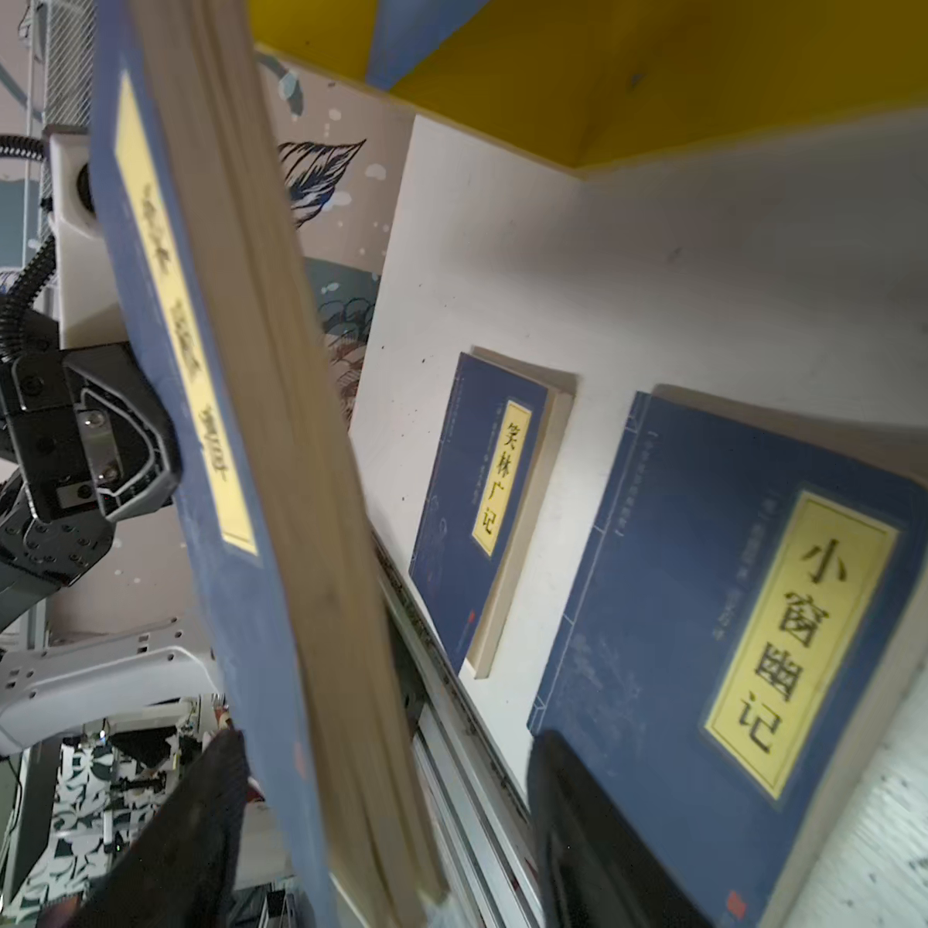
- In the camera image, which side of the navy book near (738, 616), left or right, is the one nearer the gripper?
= left
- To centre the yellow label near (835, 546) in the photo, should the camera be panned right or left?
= right
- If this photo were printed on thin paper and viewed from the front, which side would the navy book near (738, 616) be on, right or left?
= right
